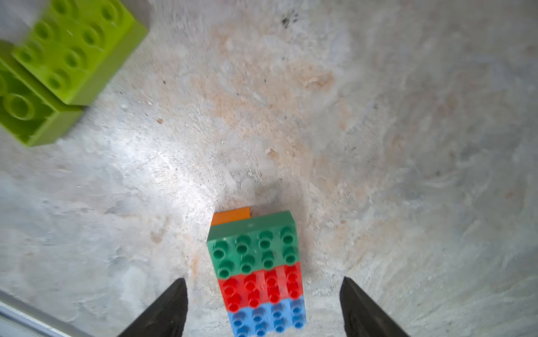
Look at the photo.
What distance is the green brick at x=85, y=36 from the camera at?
11.1 cm
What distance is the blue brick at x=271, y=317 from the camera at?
15.6 cm
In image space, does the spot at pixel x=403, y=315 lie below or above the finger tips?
below
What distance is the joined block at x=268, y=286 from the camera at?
14.4 cm
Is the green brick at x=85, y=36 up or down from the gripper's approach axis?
up
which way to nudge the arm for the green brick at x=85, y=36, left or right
left
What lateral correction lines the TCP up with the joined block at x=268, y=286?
right 0.4 cm
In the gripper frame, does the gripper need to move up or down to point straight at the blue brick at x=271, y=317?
down
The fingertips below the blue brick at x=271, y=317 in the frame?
no
